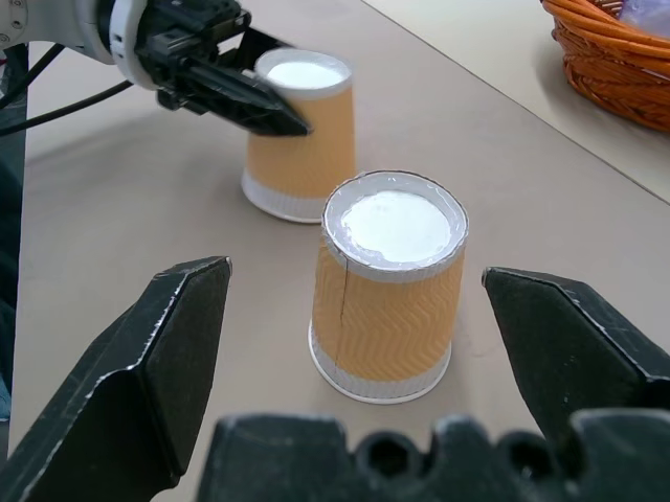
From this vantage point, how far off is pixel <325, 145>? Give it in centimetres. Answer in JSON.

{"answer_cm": 24.1}

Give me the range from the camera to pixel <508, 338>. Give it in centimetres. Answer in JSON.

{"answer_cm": 9.3}

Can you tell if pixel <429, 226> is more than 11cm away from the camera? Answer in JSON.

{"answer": true}

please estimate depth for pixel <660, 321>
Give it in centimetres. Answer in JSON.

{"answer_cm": 21.8}

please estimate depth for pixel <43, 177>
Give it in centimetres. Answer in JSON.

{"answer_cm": 30.7}

